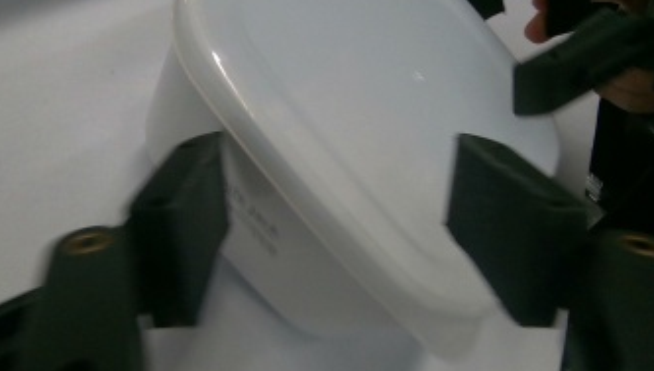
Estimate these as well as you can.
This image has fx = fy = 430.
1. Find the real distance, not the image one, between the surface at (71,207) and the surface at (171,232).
about 80 mm
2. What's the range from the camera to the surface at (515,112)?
about 155 mm
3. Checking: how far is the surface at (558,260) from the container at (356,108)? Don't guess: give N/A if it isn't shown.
about 63 mm
